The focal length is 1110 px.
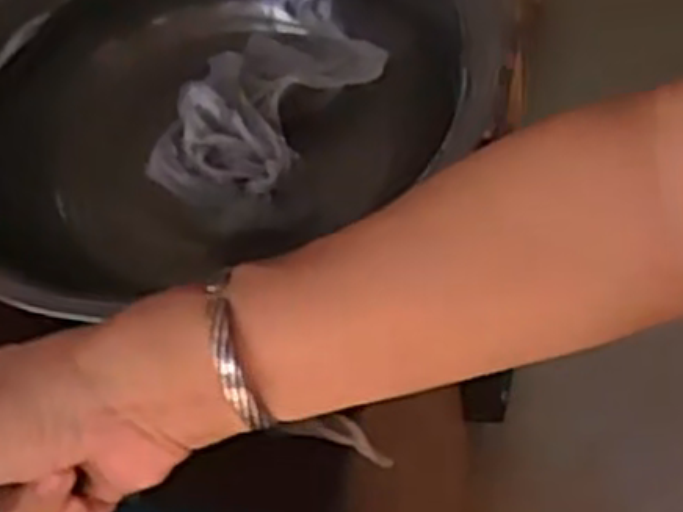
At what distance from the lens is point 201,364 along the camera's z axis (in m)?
0.39

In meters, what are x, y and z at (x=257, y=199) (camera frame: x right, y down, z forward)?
(-0.047, -0.032, 0.641)

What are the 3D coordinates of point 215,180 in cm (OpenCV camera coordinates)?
(-7.0, -4.2, 64.4)

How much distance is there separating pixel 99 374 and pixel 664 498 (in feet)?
3.20

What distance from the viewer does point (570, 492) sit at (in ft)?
4.00

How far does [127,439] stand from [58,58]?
14.73 inches

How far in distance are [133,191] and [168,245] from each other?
46mm

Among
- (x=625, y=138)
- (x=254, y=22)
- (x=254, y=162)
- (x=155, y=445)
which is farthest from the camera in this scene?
(x=254, y=22)

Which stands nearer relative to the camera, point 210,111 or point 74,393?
point 74,393

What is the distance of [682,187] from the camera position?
34.9 centimetres

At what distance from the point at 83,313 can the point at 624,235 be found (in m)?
0.29

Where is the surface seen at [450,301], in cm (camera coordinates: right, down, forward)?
(3.7, 1.5, 37.5)

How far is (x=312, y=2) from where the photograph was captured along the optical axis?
2.423ft

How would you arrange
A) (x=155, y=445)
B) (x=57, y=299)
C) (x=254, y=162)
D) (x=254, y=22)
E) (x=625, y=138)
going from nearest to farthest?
1. (x=625, y=138)
2. (x=155, y=445)
3. (x=57, y=299)
4. (x=254, y=162)
5. (x=254, y=22)

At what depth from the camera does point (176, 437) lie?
15.88 inches

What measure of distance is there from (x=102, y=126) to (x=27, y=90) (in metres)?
0.05

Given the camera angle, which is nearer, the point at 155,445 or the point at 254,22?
the point at 155,445

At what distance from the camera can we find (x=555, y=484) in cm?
121.9

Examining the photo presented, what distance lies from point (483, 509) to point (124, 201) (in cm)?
67.6

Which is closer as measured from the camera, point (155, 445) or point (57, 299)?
point (155, 445)

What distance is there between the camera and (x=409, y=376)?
0.39 meters

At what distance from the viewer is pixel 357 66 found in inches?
27.40

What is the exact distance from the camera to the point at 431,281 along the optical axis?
14.66 inches
